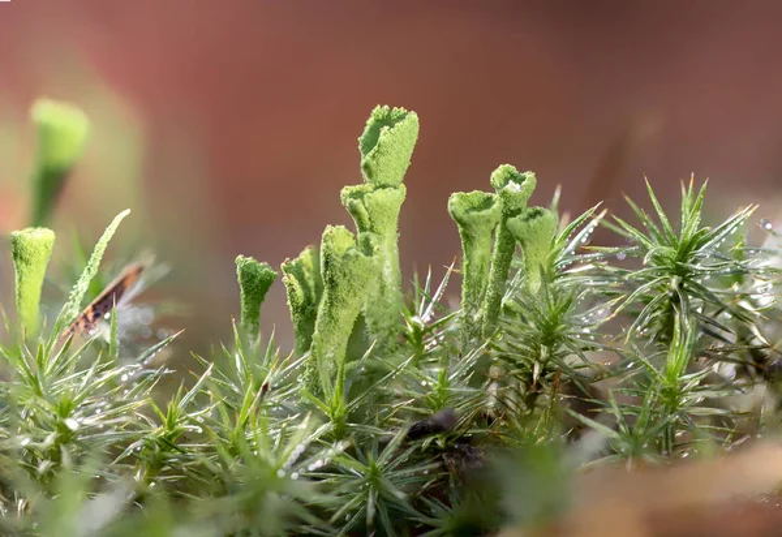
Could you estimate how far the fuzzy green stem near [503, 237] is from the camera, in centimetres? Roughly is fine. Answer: 12 cm
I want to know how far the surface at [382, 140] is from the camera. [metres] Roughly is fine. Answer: 0.12 m
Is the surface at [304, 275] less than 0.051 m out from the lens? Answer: no
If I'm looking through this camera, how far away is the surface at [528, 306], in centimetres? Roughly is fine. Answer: 12 cm
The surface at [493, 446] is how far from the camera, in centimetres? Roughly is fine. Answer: 12 cm
